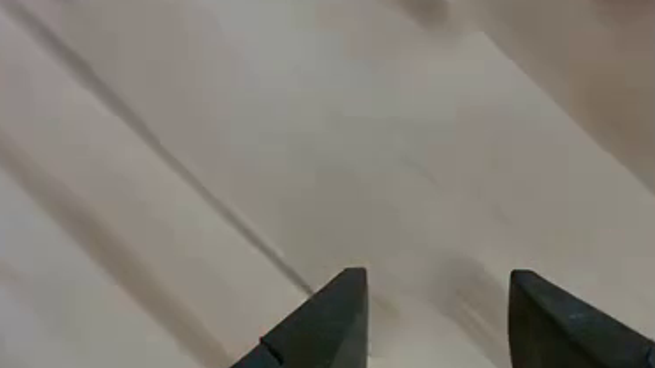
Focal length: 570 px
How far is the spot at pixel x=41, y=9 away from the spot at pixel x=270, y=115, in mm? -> approx 79 millimetres
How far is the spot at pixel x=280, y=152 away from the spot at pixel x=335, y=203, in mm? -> approx 21 millimetres
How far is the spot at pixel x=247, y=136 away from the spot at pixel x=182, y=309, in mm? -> approx 60 millimetres
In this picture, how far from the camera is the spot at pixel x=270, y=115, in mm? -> It's roughly 165 millimetres from the lens.
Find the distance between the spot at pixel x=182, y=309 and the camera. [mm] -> That's 185 millimetres.
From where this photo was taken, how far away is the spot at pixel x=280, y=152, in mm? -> I'd say 166 millimetres.
